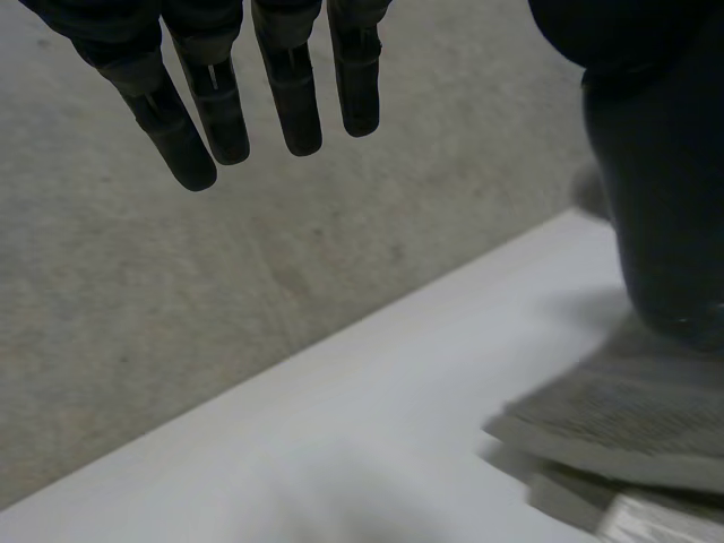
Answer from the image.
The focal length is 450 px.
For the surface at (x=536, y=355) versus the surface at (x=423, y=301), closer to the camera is the surface at (x=536, y=355).
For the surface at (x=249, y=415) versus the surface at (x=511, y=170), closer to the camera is the surface at (x=249, y=415).
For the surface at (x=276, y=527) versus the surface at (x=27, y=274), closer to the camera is the surface at (x=276, y=527).
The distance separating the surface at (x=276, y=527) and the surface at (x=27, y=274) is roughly 17.4 inches.
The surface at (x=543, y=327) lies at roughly 16.6 inches from the camera.
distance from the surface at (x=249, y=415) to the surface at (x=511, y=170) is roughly 25.1 inches
